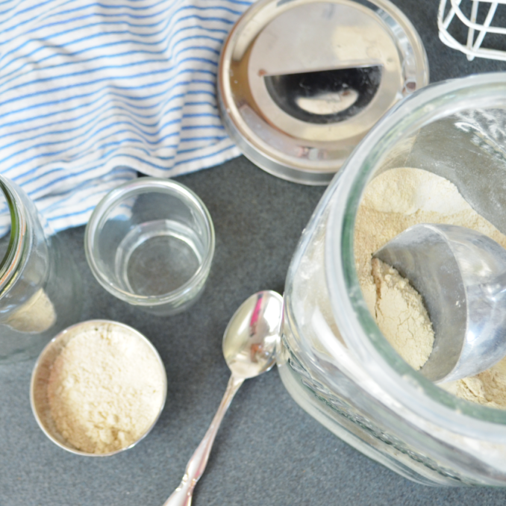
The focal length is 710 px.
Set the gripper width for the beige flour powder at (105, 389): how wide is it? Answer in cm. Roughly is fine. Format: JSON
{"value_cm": 7}
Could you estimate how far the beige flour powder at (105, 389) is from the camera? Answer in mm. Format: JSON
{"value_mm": 391}
